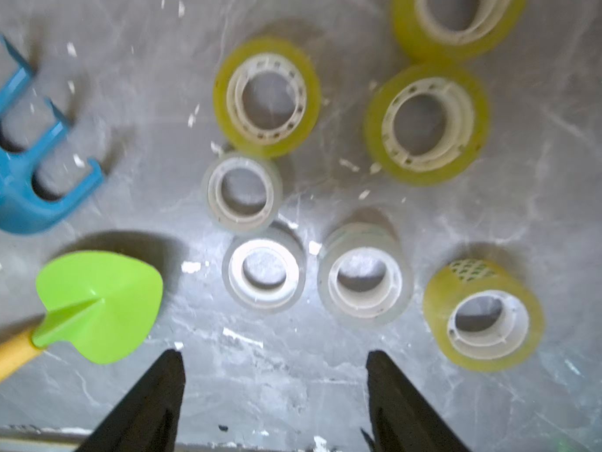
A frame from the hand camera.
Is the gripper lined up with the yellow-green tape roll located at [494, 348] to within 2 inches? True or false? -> false
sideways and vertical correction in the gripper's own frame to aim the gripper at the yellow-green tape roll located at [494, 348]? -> right: 4.4 inches, down: 1.6 inches
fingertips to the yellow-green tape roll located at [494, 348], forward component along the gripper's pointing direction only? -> 1.5 inches
